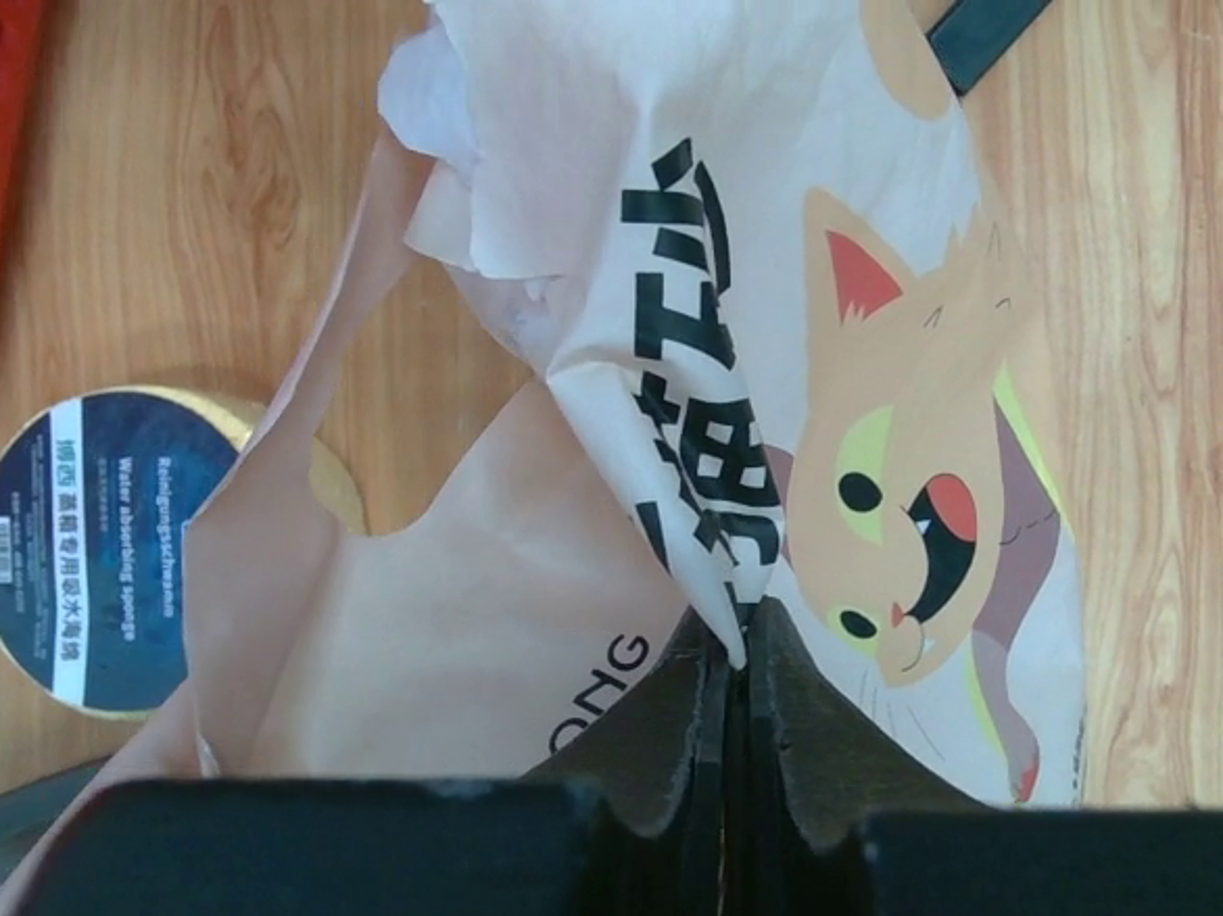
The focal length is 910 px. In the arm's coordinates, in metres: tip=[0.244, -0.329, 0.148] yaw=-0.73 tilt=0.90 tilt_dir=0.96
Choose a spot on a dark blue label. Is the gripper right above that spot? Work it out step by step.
Dark blue label: at (107, 474)
Going straight down, the gripper lands at: (799, 568)
Error right in the picture: about -0.202 m
Error up in the picture: about 0.025 m
Picture right, in the arm's axes = (cos(yaw), sin(yaw)) = (cos(-0.73), sin(-0.73)) = (0.745, -0.667)
Picture up, in the arm's axes = (-sin(yaw), cos(yaw)) = (0.667, 0.745)
Move = error right * picture right + error up * picture up = -0.202 * (0.745, -0.667) + 0.025 * (0.667, 0.745) = (-0.134, 0.153) m
Target = tip + move = (0.244, -0.329) + (-0.134, 0.153) = (0.110, -0.176) m
Length of the move = sqrt((-0.134)^2 + 0.153^2) = 0.203 m
Lined up (within 0.02 m)? 0.203 >= 0.02, so no
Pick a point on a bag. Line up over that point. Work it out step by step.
Bag: at (683, 182)
Going straight down, the gripper lands at: (799, 568)
Error right in the picture: about -0.002 m
Error up in the picture: about 0.056 m
Picture right, in the arm's axes = (cos(yaw), sin(yaw)) = (cos(-0.73), sin(-0.73)) = (0.745, -0.667)
Picture up, in the arm's axes = (-sin(yaw), cos(yaw)) = (0.667, 0.745)
Move = error right * picture right + error up * picture up = -0.002 * (0.745, -0.667) + 0.056 * (0.667, 0.745) = (0.036, 0.043) m
Target = tip + move = (0.244, -0.329) + (0.036, 0.043) = (0.280, -0.286) m
Length of the move = sqrt(0.036^2 + 0.043^2) = 0.056 m
Lined up already (within 0.02 m)? 0.056 >= 0.02, so no
